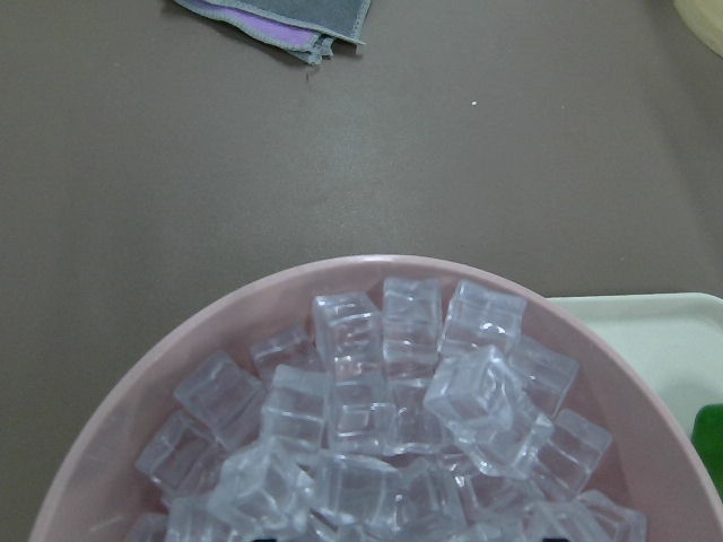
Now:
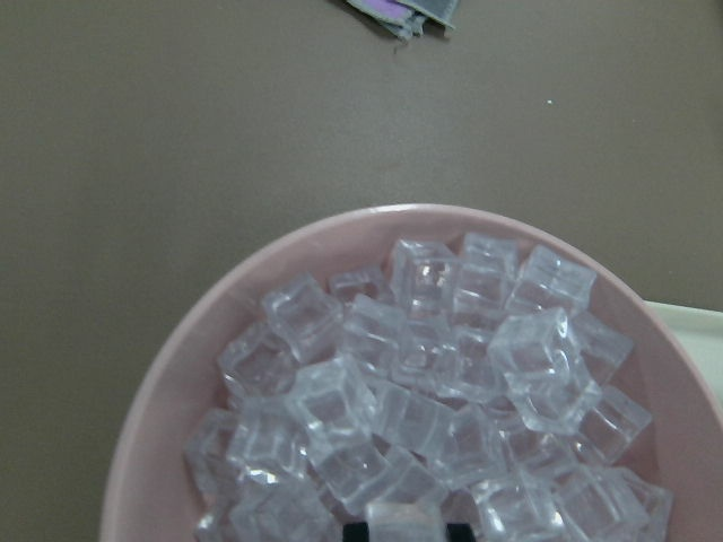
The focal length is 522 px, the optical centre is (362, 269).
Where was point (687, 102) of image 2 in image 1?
[614, 79]
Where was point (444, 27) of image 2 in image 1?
[354, 45]
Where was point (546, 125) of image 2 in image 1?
[473, 129]
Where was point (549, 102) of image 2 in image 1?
[473, 103]
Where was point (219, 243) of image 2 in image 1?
[146, 314]
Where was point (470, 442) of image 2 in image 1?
[424, 500]
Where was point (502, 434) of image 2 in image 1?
[459, 481]
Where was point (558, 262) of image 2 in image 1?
[485, 295]
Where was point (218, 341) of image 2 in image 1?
[131, 446]
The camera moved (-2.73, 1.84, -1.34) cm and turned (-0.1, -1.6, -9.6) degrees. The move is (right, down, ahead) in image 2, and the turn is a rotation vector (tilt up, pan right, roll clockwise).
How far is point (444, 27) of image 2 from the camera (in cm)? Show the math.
Same point in image 1: (354, 45)
Lens distortion: small
Without the rotation = (354, 45) rotated by (0.1, 1.6, 9.6) degrees = (406, 47)
Disparity in x = 406 - 444 = -38 px
Pixels from centre = 406 - 362 = 44 px
Depth = (focal length * move right - pixels from centre * move ahead) / disparity = (522 * (-2.73) - 44 * (-1.34)) / (-38) = (-1425.06 - (-58.96)) / (-38) = -1366.1 / (-38) = 35.9 cm
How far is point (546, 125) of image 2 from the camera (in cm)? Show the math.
Same point in image 1: (473, 129)
Lens distortion: small
Without the rotation = (473, 129) rotated by (0.1, 1.6, 9.6) degrees = (510, 149)
Disparity in x = 510 - 546 = -36 px
Pixels from centre = 510 - 362 = 148 px
Depth = (focal length * move right - pixels from centre * move ahead) / disparity = (522 * (-2.73) - 148 * (-1.34)) / (-36) = (-1425.06 - (-198.32)) / (-36) = -1226.74 / (-36) = 34.1 cm
